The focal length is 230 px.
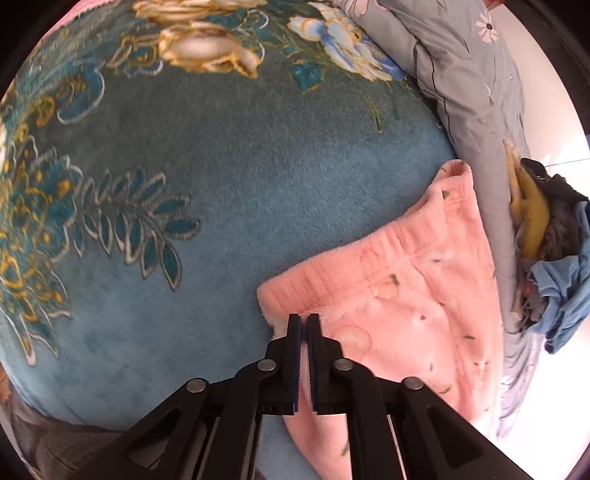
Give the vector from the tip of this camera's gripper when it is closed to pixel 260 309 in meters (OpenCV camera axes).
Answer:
(-0.025, -0.001, 0.020)

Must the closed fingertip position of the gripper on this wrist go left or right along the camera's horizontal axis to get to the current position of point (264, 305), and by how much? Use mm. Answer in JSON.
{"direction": "left", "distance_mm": 22}

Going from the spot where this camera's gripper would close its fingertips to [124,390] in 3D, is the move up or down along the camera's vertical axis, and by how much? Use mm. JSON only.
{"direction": "down", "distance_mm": 59}

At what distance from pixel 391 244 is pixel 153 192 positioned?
0.600 ft

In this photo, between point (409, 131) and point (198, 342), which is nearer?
point (198, 342)

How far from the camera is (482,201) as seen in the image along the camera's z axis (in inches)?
10.09

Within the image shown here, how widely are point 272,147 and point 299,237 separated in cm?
7.4

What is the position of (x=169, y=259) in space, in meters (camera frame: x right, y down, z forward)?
(-0.082, 0.000, 0.128)

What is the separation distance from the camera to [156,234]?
125mm

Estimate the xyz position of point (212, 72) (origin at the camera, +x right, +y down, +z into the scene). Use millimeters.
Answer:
(-77, -166, 140)

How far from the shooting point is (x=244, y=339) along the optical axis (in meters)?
0.145

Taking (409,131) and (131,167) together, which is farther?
(409,131)

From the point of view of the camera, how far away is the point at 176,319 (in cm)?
12.7

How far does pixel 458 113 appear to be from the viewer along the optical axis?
213 millimetres

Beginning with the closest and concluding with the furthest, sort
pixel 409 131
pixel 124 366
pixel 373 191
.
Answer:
pixel 124 366 < pixel 373 191 < pixel 409 131

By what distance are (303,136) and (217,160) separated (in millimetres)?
76

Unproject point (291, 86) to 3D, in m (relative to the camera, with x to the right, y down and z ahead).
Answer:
(-0.007, -0.164, 0.169)

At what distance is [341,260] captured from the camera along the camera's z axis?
0.508 ft

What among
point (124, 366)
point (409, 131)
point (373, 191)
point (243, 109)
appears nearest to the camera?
point (124, 366)

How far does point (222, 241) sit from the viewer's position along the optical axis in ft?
0.468

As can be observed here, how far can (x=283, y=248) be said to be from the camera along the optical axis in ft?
0.523

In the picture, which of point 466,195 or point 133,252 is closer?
point 133,252

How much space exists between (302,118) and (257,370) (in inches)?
7.53

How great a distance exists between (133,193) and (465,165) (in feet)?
1.121

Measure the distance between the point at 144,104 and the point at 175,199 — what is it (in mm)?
95

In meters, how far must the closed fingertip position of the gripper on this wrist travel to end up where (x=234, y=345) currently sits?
0.050

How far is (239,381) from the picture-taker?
6.5 centimetres
